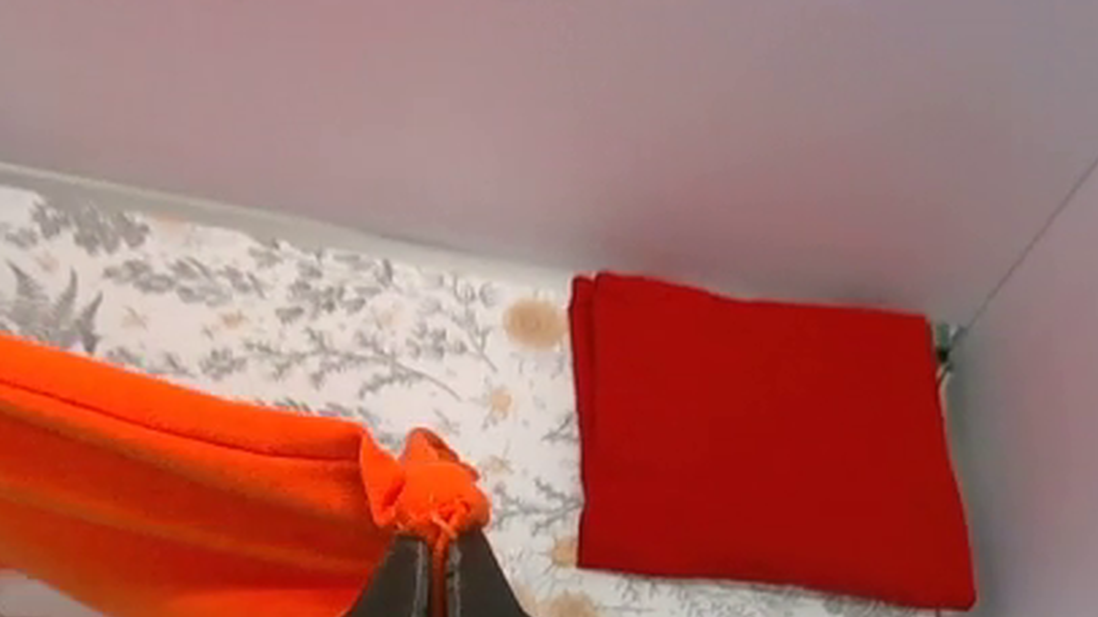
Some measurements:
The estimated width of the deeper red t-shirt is 22 centimetres.
